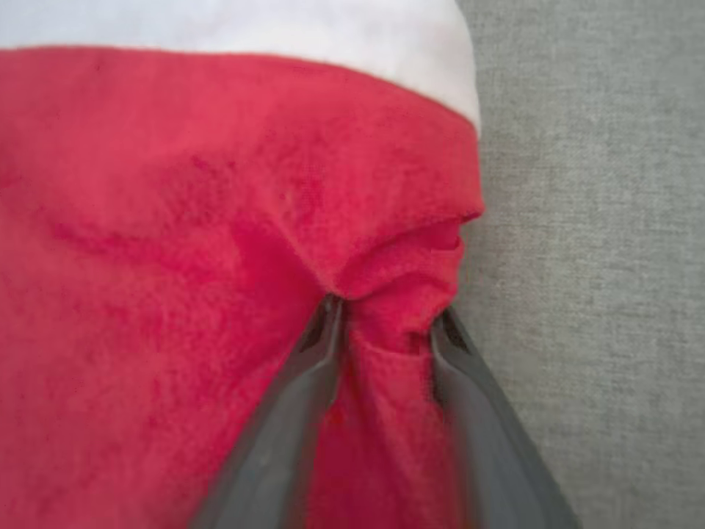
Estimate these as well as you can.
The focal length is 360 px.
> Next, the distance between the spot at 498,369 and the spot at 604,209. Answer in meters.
roughly 0.049 m
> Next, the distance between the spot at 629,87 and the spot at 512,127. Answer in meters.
roughly 0.033 m
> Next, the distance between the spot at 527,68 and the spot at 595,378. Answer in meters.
roughly 0.087 m
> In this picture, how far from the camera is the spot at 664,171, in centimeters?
roughly 8.3 cm
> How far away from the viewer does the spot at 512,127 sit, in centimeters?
roughly 9.8 cm
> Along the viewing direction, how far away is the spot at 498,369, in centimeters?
roughly 8.6 cm
